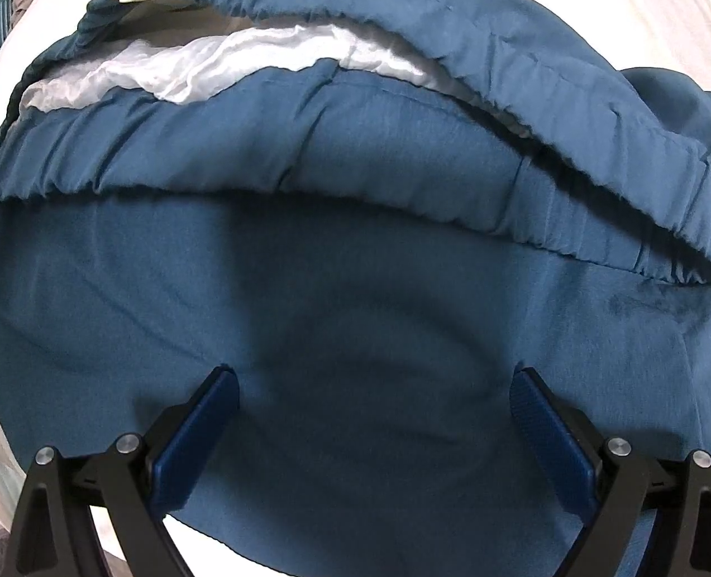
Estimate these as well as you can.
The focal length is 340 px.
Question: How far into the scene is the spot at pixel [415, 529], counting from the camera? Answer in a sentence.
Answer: In camera coordinates, the spot at pixel [415, 529] has a depth of 11.3 centimetres.

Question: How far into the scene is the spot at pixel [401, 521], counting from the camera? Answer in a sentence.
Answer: In camera coordinates, the spot at pixel [401, 521] has a depth of 11.5 centimetres.

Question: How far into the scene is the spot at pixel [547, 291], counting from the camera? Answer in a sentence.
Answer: In camera coordinates, the spot at pixel [547, 291] has a depth of 12.1 centimetres.

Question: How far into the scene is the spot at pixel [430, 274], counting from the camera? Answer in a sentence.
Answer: In camera coordinates, the spot at pixel [430, 274] has a depth of 12.1 centimetres.

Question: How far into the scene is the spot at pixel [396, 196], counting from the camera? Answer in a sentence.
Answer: In camera coordinates, the spot at pixel [396, 196] has a depth of 11.3 centimetres.

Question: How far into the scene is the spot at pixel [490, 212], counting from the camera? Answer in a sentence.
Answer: In camera coordinates, the spot at pixel [490, 212] has a depth of 11.2 centimetres.

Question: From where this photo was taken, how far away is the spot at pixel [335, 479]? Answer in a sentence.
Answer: By my estimate, the spot at pixel [335, 479] is 11.8 centimetres from the camera.

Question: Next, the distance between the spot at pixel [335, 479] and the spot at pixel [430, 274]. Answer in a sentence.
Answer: Taking depth into account, the spot at pixel [335, 479] and the spot at pixel [430, 274] are 8.7 centimetres apart.

